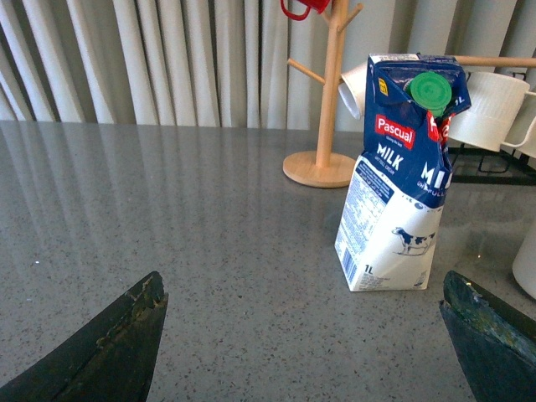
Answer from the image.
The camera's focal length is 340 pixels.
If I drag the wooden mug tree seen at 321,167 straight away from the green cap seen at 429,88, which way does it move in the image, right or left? Left.
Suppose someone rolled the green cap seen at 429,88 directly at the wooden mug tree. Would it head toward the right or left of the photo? Left.
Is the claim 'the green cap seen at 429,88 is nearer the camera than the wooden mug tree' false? No.
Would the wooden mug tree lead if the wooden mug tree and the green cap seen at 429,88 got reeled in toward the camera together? No.
